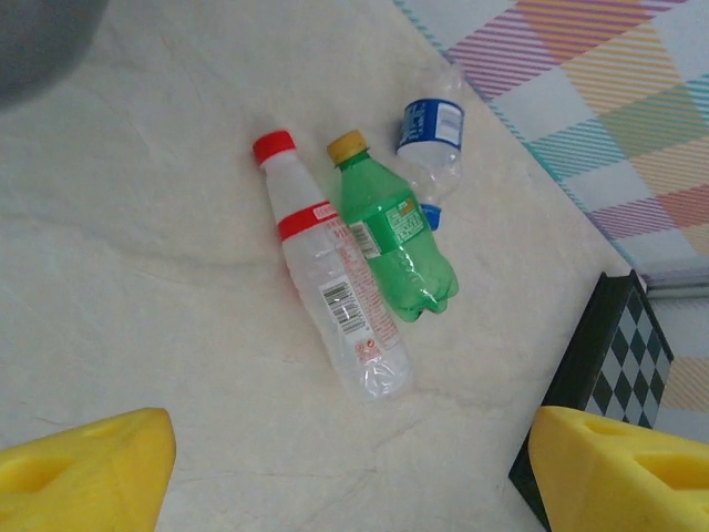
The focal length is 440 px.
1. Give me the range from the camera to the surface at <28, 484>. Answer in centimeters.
7.1 cm
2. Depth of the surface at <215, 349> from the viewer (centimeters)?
29.7 cm
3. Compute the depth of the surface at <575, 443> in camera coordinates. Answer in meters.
0.076 m
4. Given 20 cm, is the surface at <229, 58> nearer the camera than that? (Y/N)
N
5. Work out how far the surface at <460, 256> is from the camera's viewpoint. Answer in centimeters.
46.0 cm
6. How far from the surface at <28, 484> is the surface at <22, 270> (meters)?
0.214 m
